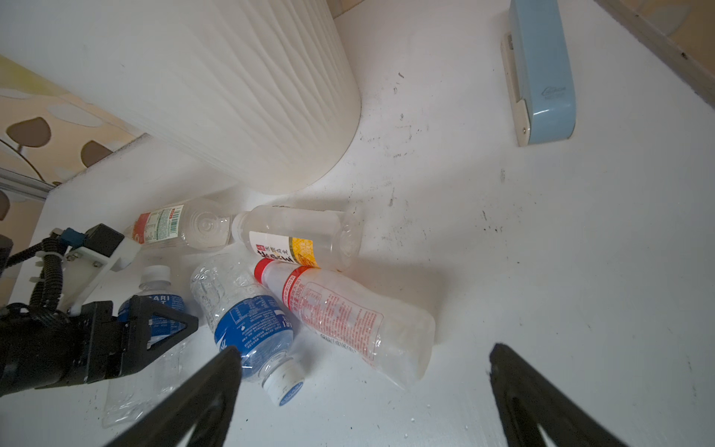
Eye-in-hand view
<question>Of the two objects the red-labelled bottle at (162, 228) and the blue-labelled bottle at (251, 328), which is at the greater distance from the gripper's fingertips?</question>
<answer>the red-labelled bottle</answer>
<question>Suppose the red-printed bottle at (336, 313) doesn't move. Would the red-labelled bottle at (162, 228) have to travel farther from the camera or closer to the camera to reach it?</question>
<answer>closer</answer>
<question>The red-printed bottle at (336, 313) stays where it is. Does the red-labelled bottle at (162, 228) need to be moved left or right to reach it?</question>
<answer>right</answer>
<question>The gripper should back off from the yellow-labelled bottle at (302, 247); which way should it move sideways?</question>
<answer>right</answer>
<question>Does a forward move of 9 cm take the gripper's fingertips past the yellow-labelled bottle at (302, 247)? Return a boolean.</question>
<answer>false</answer>
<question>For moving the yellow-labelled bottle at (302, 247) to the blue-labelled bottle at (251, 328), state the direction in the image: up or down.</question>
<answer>down</answer>
